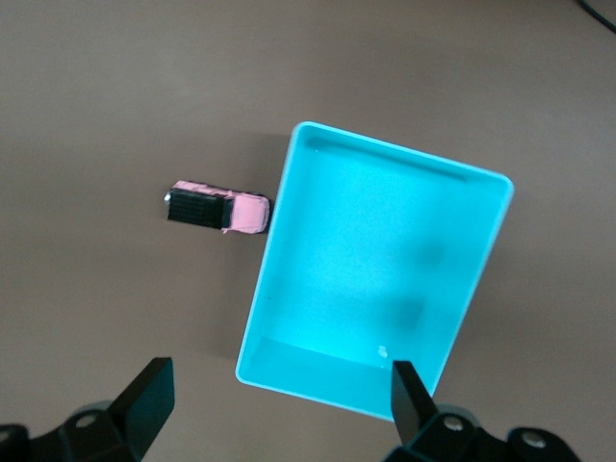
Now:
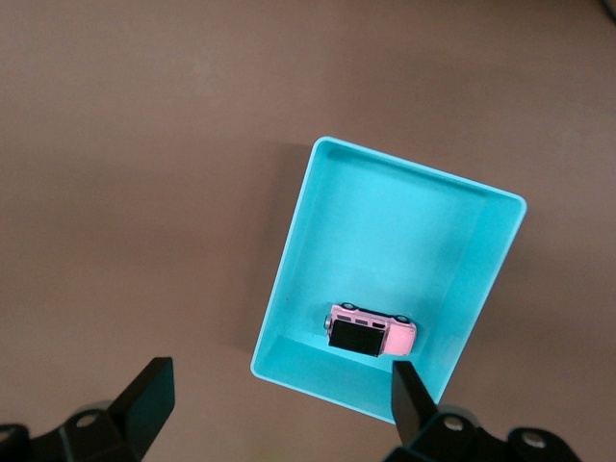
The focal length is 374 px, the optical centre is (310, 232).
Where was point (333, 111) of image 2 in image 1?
[310, 99]
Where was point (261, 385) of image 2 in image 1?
[247, 391]
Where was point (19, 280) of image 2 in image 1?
out of view
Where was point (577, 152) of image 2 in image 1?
[554, 134]
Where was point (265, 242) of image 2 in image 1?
[243, 240]
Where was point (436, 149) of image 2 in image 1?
[417, 135]
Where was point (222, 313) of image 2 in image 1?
[201, 318]
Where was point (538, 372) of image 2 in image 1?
[527, 357]
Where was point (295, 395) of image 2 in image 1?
[283, 400]
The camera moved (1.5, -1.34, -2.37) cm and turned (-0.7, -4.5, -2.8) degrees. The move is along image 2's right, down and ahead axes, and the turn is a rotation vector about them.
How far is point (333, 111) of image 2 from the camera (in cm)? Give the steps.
In image 1: (310, 99)
Lens distortion: small
Without the rotation = (310, 99) rotated by (0.7, 4.5, 2.8) degrees = (346, 94)
Disparity in y = 94 - 111 = -17 px
Pixels from centre = 94 - 232 = -138 px
Depth = (focal length × move down - pixels from centre × move ahead) / disparity = (374 × (-1.34) - (-138) × (-2.37)) / (-17) = (-501.16 - 327.06) / (-17) = -828.22 / (-17) = 48.7 cm
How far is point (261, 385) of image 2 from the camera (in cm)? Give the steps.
In image 1: (247, 391)
Lens distortion: small
Without the rotation = (247, 391) rotated by (0.7, 4.5, 2.8) degrees = (270, 381)
Disparity in x = 270 - 261 = 9 px, too small to triangulate
Depth ≈ 58.7 cm
